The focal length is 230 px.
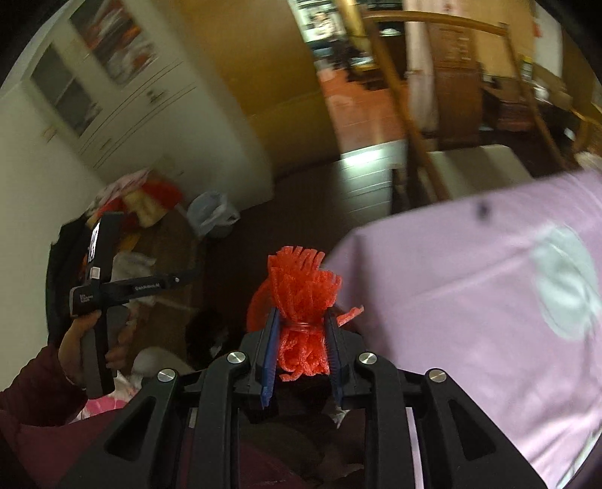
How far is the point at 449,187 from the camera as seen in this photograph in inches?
20.83

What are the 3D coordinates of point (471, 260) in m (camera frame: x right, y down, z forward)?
(0.179, 0.005, 0.198)

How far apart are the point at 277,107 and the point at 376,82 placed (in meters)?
2.182

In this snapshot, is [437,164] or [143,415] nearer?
[143,415]

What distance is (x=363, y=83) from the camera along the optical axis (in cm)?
249.2

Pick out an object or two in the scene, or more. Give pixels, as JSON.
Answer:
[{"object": "red foam net", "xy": [303, 293]}]

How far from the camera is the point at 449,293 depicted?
0.192m

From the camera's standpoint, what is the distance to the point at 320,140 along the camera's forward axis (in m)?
1.541

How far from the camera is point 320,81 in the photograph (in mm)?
1150

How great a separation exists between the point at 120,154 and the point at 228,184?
71.1 centimetres

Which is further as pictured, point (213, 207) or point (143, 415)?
point (213, 207)

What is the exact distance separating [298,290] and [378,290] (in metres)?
0.113

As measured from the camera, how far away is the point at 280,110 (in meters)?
1.300

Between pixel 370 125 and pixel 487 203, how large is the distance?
6.984 ft

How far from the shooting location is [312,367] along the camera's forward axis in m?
0.123

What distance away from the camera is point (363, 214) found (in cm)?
124.2

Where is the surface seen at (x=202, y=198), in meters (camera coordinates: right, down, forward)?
(-0.617, -0.355, 1.298)

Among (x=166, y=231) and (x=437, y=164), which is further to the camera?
(x=166, y=231)
